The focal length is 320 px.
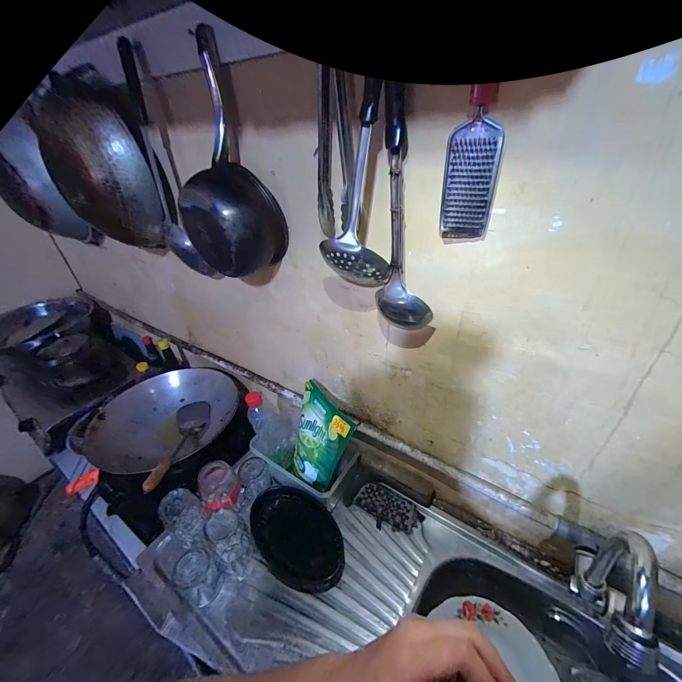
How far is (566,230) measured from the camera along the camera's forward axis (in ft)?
1.12

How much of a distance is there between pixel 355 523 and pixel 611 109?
740 mm

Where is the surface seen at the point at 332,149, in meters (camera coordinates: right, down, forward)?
(-0.012, -0.267, 0.443)

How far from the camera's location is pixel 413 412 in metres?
0.62

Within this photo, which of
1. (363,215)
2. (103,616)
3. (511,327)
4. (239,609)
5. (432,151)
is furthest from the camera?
(103,616)

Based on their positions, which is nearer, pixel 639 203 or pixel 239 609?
pixel 639 203

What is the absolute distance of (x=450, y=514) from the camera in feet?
2.23

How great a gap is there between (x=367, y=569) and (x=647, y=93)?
30.08 inches

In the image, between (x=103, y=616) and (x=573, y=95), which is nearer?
(x=573, y=95)

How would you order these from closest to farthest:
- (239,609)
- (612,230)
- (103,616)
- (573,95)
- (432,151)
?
(573,95) → (612,230) → (432,151) → (239,609) → (103,616)

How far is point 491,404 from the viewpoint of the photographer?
20.12 inches

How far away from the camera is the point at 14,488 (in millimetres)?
1697

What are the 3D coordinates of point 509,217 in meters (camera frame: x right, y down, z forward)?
(0.194, -0.143, 0.366)

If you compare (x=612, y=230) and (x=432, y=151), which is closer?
(x=612, y=230)

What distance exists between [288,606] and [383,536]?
217 mm

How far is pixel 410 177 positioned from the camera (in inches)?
16.24

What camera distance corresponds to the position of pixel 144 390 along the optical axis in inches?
37.93

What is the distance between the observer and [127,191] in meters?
0.65

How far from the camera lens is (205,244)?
577mm

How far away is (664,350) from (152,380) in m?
1.12

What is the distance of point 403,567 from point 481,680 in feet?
1.59

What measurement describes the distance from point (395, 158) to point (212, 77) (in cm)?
33.3

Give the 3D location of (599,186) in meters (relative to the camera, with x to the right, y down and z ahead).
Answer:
(0.254, -0.152, 0.312)
